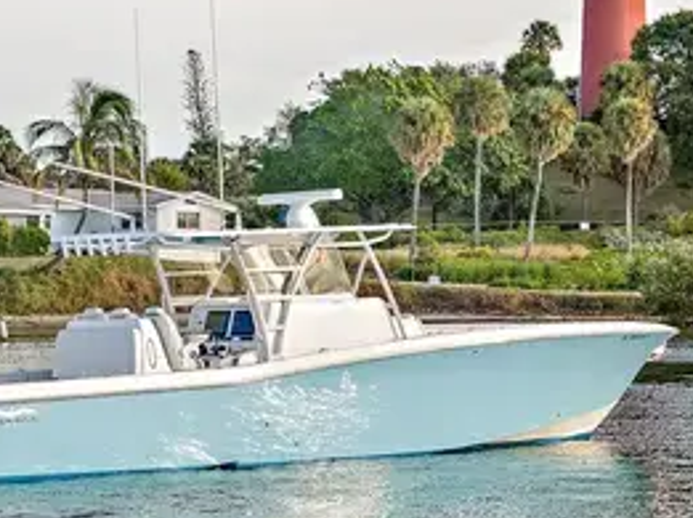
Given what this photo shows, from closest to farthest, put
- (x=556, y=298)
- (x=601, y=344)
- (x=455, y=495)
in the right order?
(x=455, y=495)
(x=601, y=344)
(x=556, y=298)

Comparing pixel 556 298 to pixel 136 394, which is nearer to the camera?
pixel 136 394

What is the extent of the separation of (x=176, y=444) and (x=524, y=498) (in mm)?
4225

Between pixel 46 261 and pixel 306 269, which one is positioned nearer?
pixel 306 269

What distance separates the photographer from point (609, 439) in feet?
104

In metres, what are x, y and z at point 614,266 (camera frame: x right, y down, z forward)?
(9.86, 0.29, 77.89)

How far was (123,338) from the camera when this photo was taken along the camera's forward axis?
83.9 feet

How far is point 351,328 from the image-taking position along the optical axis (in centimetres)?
2729

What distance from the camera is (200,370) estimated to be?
25.6 meters

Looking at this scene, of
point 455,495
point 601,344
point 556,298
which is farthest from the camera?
point 556,298

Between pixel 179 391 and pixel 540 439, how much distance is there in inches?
248

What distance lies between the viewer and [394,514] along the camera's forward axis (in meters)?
23.1

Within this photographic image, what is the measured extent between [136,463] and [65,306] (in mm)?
48906

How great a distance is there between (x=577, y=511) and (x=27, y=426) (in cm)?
628

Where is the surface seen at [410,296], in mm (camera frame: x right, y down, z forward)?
(2190, 1276, 72776)

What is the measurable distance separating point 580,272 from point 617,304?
596cm

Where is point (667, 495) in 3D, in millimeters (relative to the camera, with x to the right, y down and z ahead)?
(3795, 2790, 25110)

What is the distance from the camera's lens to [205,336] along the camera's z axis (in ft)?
89.6

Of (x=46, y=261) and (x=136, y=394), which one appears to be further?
(x=46, y=261)

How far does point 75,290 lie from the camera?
74.2 m

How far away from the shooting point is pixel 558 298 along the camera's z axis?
72.1 m

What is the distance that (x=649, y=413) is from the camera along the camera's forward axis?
121ft

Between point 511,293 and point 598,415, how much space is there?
42054 millimetres
